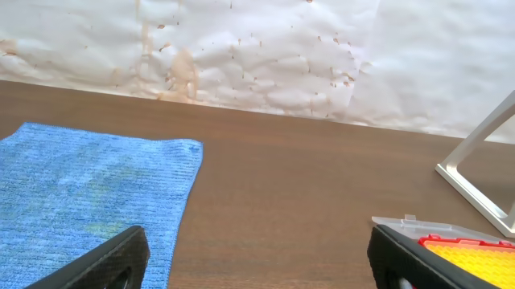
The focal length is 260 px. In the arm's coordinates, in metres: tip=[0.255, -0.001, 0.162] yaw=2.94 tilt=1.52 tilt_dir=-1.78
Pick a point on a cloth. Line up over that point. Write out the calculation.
Cloth: at (80, 193)
Going straight down, the gripper lands: below the picture
Error right in the picture: about -0.200 m
Error up in the picture: about 0.171 m
Picture right, in the arm's axes = (cos(yaw), sin(yaw)) = (cos(2.94), sin(2.94)) = (-0.980, 0.200)
Picture up, in the arm's axes = (-sin(yaw), cos(yaw)) = (-0.200, -0.980)
Move = error right * picture right + error up * picture up = -0.200 * (-0.980, 0.200) + 0.171 * (-0.200, -0.980) = (0.162, -0.208) m
Goal = tip + move = (0.255, -0.001) + (0.162, -0.208) = (0.417, -0.209) m
Distance to move = sqrt(0.162^2 + (-0.208)^2) = 0.264 m
Lined up already (within 0.02 m)? 0.264 >= 0.02, so no
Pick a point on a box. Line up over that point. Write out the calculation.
Box: at (466, 253)
Going straight down, the gripper lands: below the picture
Error right in the picture: about 0.222 m
Error up in the picture: about 0.116 m
Picture right, in the arm's axes = (cos(yaw), sin(yaw)) = (cos(2.94), sin(2.94)) = (-0.980, 0.200)
Picture up, in the arm's axes = (-sin(yaw), cos(yaw)) = (-0.200, -0.980)
Move = error right * picture right + error up * picture up = 0.222 * (-0.980, 0.200) + 0.116 * (-0.200, -0.980) = (-0.241, -0.069) m
Goal = tip + move = (0.255, -0.001) + (-0.241, -0.069) = (0.014, -0.070) m
Distance to move = sqrt((-0.241)^2 + (-0.069)^2) = 0.251 m
Lined up already (within 0.02 m)? 0.251 >= 0.02, so no
